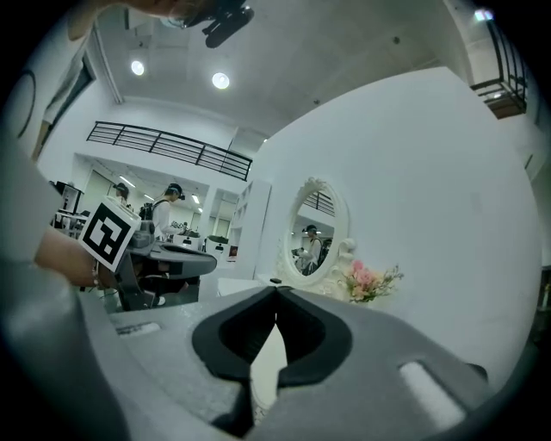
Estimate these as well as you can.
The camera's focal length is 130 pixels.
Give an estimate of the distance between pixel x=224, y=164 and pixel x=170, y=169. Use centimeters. roughly 167.5 cm
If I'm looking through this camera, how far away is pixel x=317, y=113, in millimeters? roughly 1162 mm
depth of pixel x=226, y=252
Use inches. roughly 83.8 in
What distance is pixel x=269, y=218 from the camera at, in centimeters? roughly 153.4 cm
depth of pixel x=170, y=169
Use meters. roughly 2.990 m
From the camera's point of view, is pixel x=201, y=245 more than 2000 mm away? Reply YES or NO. YES
